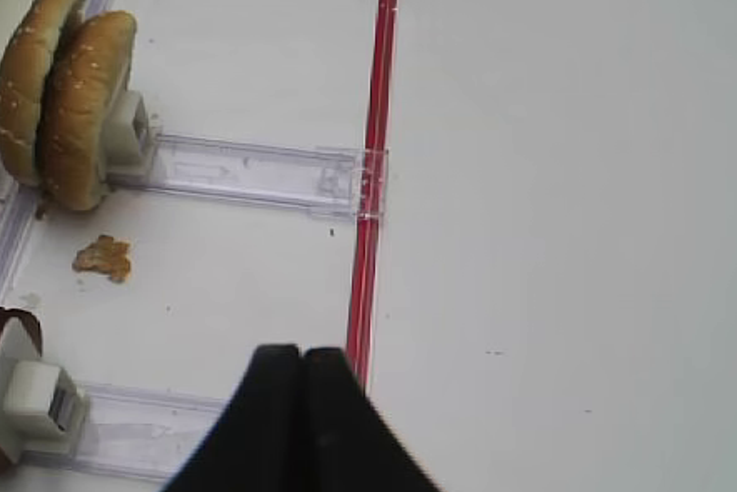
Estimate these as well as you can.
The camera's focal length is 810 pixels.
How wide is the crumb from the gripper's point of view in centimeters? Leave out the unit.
2.0
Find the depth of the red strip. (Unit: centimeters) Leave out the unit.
34.0
